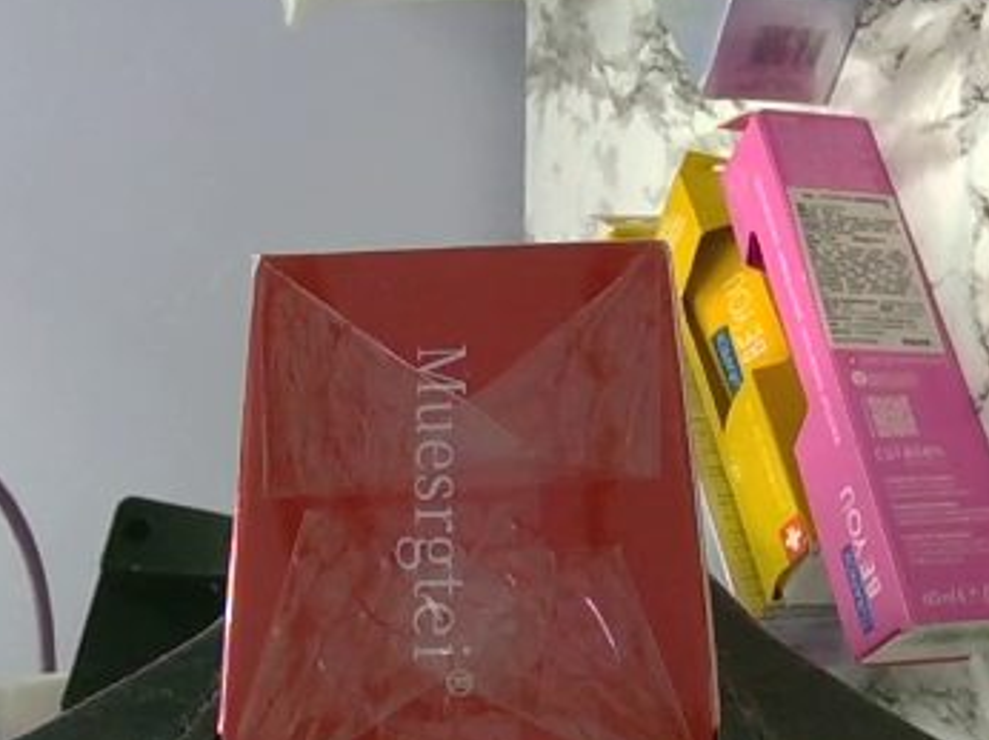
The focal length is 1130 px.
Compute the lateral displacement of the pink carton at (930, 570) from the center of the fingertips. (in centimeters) right by 9.7
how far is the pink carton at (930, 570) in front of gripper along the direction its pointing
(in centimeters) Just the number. 6.0
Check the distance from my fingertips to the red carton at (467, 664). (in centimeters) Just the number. 5.6
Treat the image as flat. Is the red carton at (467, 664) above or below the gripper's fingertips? below
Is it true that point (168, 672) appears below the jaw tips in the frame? yes
